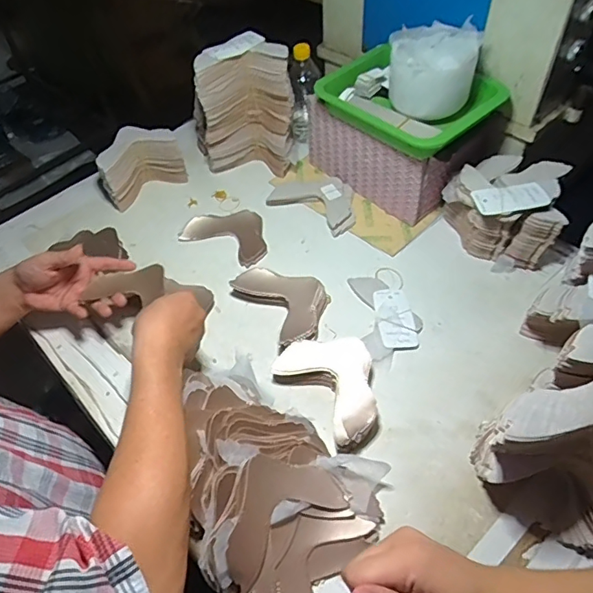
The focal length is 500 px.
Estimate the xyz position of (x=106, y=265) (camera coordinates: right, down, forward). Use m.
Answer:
(-0.283, -0.046, 0.732)

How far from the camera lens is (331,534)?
563 mm

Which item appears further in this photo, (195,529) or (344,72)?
(344,72)

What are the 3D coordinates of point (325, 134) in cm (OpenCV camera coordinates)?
(5.1, -29.4, 91.7)

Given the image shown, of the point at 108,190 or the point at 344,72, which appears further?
the point at 108,190

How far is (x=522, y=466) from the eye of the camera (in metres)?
0.556

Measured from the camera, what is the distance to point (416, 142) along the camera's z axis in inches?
28.91

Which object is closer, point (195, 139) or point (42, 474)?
point (42, 474)

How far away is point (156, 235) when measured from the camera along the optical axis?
908 millimetres

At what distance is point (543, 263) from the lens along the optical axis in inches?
34.06

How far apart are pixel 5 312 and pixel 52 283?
0.305 feet

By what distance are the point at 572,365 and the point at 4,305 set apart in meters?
0.735

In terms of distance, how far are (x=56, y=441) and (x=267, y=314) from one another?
13.53 inches

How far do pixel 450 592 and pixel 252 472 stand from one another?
25.3cm

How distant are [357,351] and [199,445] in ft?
0.803

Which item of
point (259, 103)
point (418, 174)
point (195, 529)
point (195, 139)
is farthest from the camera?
point (195, 139)

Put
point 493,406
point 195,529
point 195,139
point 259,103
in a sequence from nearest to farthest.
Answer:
point 195,529 < point 493,406 < point 259,103 < point 195,139

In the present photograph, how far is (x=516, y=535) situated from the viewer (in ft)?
1.920

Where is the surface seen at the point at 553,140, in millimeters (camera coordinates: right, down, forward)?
(474, -289, 963)

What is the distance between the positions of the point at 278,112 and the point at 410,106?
234 mm

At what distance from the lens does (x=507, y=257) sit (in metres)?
0.839

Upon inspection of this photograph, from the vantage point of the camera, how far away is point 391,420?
66.9 cm

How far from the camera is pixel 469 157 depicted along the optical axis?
89.1cm
